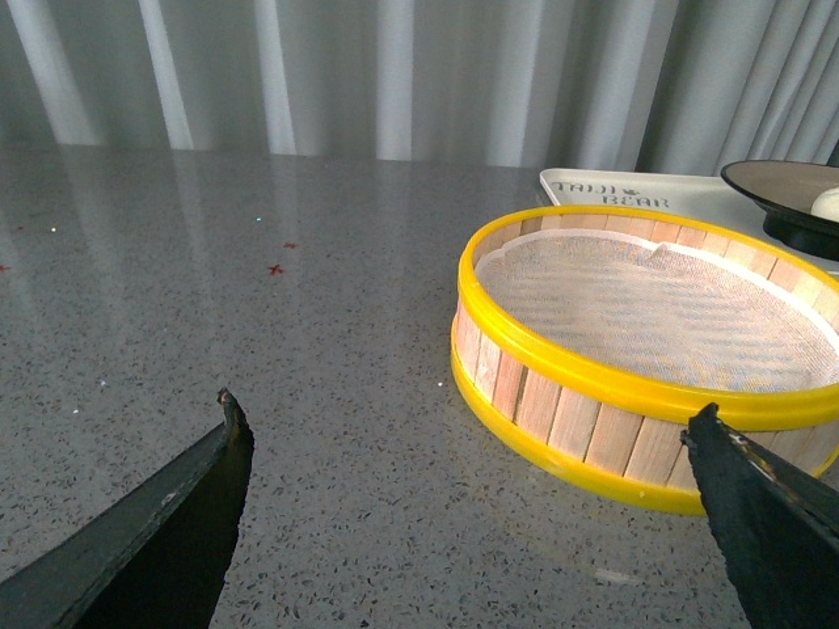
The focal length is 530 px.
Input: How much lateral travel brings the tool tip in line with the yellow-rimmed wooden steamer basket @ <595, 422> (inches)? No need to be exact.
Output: Right: 3 inches.
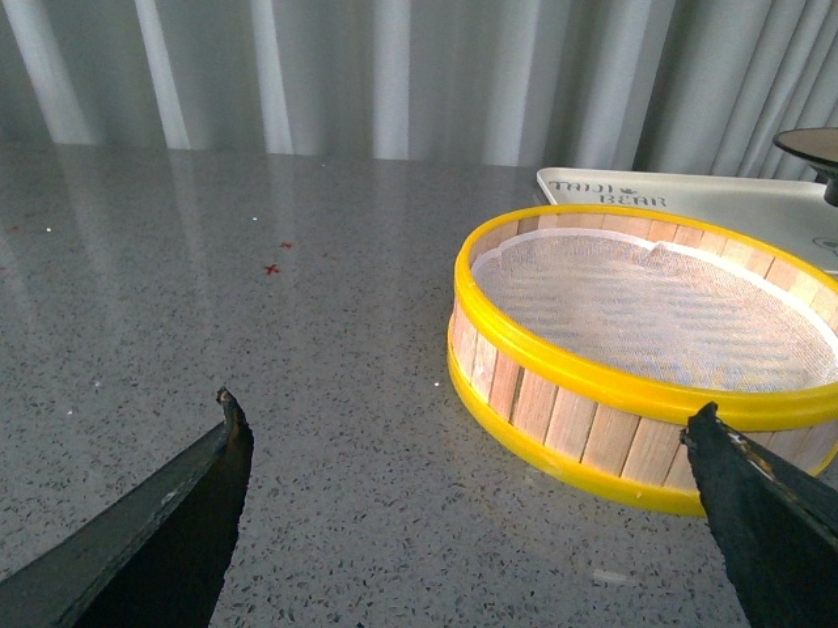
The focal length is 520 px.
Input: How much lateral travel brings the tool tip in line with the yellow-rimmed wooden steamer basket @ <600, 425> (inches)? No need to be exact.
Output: Right: 3 inches.
